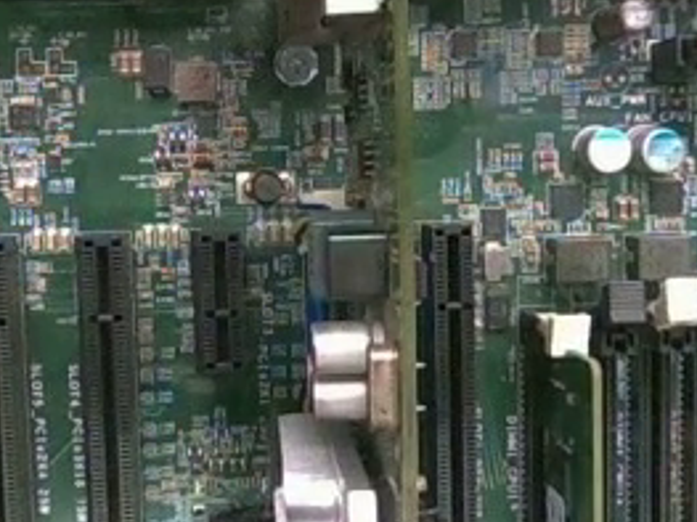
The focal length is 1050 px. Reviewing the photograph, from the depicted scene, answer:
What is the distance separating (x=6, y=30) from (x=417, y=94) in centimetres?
7.6

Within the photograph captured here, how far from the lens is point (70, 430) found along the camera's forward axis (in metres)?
0.19

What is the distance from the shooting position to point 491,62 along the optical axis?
194mm

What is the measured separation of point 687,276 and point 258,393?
0.270 ft

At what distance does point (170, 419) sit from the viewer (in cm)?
19.3

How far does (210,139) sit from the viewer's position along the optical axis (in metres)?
0.19

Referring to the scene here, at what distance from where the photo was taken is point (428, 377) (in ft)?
0.63

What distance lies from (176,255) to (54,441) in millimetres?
41

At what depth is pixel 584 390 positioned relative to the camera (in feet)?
0.57

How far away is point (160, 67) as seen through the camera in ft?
0.61

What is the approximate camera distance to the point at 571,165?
0.20 m

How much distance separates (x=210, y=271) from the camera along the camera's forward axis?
0.611 feet

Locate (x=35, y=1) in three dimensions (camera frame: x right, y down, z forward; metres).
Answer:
(-0.057, -0.047, 0.184)

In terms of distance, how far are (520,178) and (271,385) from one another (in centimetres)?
6.0

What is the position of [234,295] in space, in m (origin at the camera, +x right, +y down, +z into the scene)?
(-0.021, 0.006, 0.188)

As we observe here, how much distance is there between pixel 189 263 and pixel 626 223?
8.2 centimetres

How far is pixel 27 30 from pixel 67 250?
4.1 cm

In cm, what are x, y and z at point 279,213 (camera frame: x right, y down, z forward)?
(-1.3, -0.9, 19.2)
